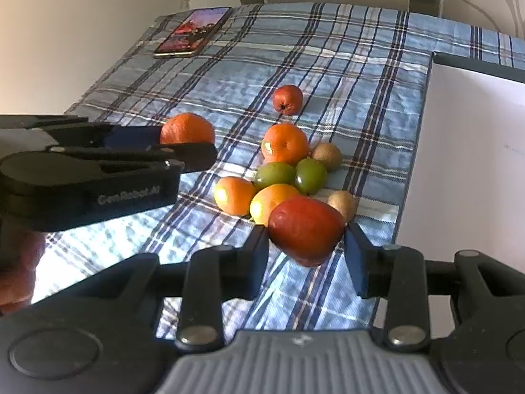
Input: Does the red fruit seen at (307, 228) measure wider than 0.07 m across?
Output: nope
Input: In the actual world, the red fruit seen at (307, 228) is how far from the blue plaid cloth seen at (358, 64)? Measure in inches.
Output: 12.9 in
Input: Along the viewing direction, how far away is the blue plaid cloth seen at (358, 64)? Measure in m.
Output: 0.427 m
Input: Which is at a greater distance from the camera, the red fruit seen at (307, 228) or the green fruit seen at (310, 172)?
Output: the green fruit
